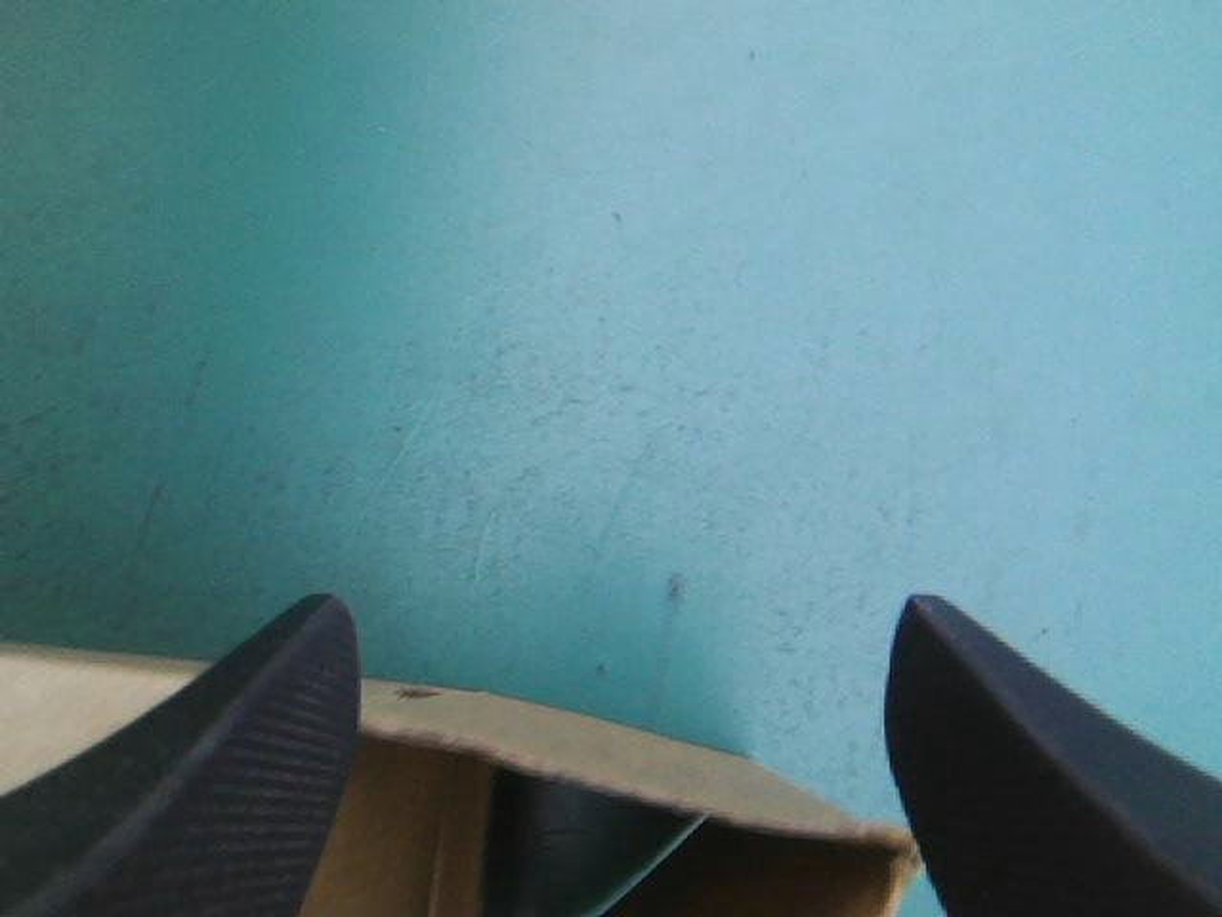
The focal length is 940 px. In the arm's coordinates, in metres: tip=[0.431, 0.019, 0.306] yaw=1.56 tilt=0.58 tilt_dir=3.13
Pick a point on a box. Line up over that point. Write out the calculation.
Box: pixel (464, 778)
Spot straight below the gripper: (605, 640)
Offset right in the picture ≈ -0.048 m
Offset up in the picture ≈ -0.047 m
Picture right, in the arm's axes = (cos(yaw), sin(yaw)) = (cos(1.56), sin(1.56)) = (0.011, 1.000)
Picture up, in the arm's axes = (-sin(yaw), cos(yaw)) = (-1.000, 0.011)
Move = offset right * picture right + offset up * picture up = -0.048 * (0.011, 1.000) + (-0.047) * (-1.000, 0.011) = (0.046, -0.049) m
Target = tip + move = (0.431, 0.019) + (0.046, -0.049) = (0.477, -0.030) m
Distance to move = sqrt(0.046^2 + (-0.049)^2) = 0.067 m
Lined up to begin with (within 0.02 m)? 0.067 >= 0.02, so no
